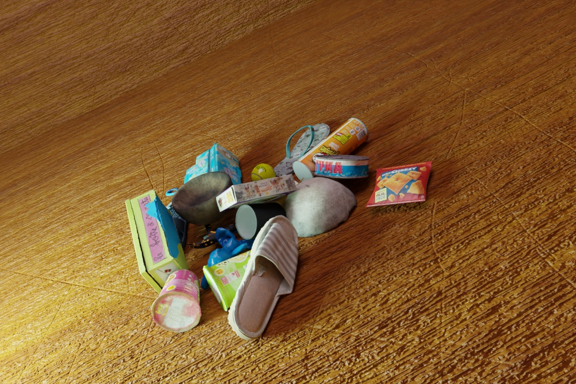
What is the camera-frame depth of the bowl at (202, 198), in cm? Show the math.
Edge pixels: (173, 208), (230, 177)
Physical size parallel to the image plane ≈ 16.4 cm
Size in the image = √((230 − 173)² + (208 − 177)²) = 65 px
Focal length ≈ 490 px
Depth = focal length × physical size / size in the image = 490 × 16.4 / 65 = 123.6 cm
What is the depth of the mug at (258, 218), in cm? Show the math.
Edge pixels: (240, 236), (281, 205)
Physical size parallel to the image plane ≈ 11.7 cm
Size in the image = √((281 − 240)² + (236 − 205)²) = 51 px
Depth = focal length × physical size / size in the image = 490 × 11.7 / 51 = 112.4 cm
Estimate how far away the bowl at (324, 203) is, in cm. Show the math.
Edge pixels: (284, 205), (356, 205)
Physical size parallel to the image plane ≈ 16.5 cm
Size in the image = 356 − 284 = 72 px
Depth = focal length × physical size / size in the image = 490 × 16.5 / 72 = 112.3 cm
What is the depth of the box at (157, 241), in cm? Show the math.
Edge pixels: (126, 200), (159, 292)
Physical size parallel to the image plane ≈ 22.7 cm
Size in the image = √((159 − 126)² + (292 − 200)²) = 98 px
Depth = focal length × physical size / size in the image = 490 × 22.7 / 98 = 113.5 cm
